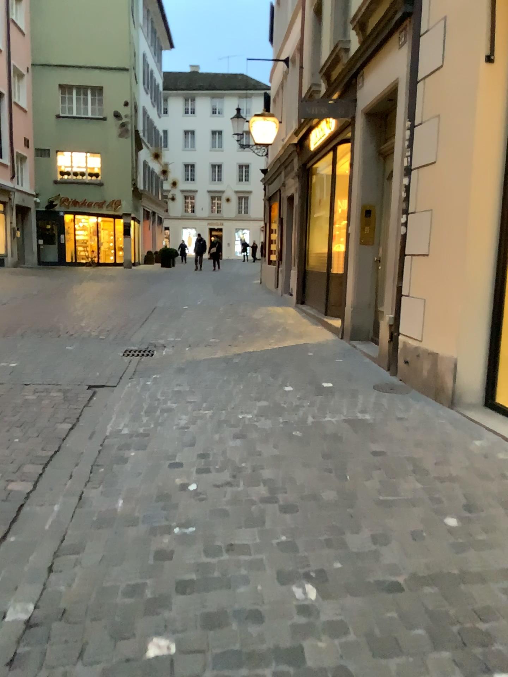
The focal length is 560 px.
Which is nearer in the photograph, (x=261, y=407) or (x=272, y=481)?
(x=272, y=481)

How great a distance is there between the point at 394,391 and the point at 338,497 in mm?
2208

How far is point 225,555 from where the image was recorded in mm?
2283

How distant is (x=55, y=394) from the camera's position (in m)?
4.54

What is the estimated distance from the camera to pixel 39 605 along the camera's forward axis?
6.42 feet

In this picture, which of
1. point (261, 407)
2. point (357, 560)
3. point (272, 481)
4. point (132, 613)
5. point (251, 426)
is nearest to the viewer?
point (132, 613)

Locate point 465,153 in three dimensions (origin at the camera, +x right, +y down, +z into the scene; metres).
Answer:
(1.53, -1.28, 4.03)

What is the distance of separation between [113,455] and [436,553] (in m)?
1.91

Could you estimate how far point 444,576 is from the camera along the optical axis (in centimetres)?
214

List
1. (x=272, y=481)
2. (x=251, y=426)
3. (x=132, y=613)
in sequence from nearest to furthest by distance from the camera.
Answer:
(x=132, y=613), (x=272, y=481), (x=251, y=426)

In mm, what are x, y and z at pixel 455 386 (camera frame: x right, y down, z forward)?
(1564, 426, 4328)

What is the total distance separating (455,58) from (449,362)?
234 centimetres

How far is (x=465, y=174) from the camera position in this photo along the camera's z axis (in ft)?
13.2

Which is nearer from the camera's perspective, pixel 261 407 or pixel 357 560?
pixel 357 560

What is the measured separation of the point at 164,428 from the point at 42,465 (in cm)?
89

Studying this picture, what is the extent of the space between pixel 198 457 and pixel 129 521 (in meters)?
0.82

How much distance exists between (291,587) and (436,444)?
70.9 inches

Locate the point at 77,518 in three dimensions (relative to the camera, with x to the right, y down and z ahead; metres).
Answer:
(-0.81, 0.86, 2.57)

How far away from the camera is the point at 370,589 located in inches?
80.8

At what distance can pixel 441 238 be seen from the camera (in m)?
4.46

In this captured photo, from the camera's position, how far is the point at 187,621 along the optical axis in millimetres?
1873

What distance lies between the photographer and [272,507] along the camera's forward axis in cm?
270
